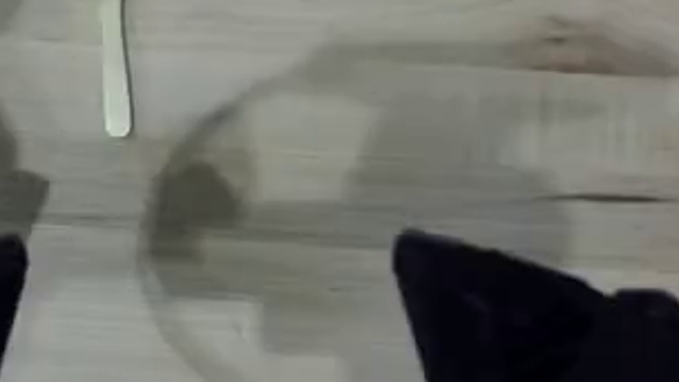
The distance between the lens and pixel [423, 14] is 15.8 in.
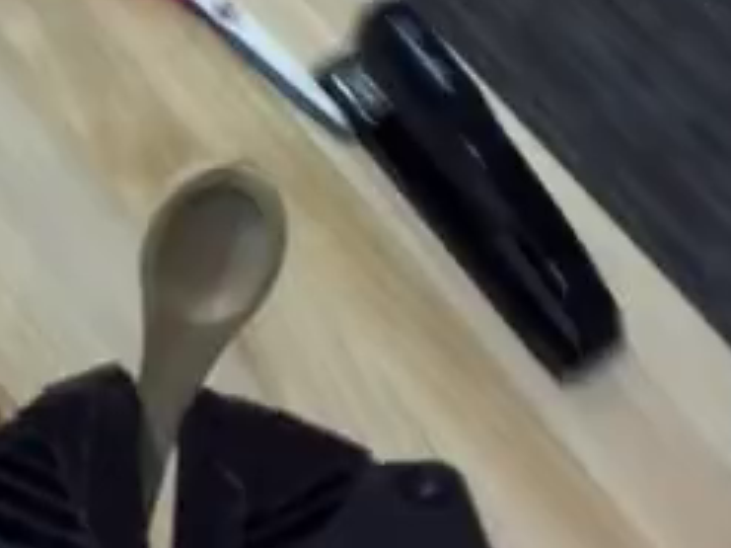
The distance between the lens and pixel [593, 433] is 19.1 in.
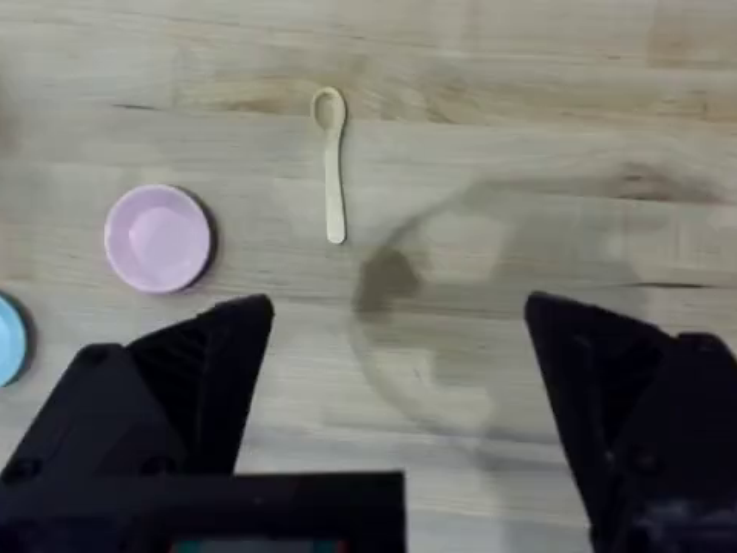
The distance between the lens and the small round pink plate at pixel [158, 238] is 16.5 in.
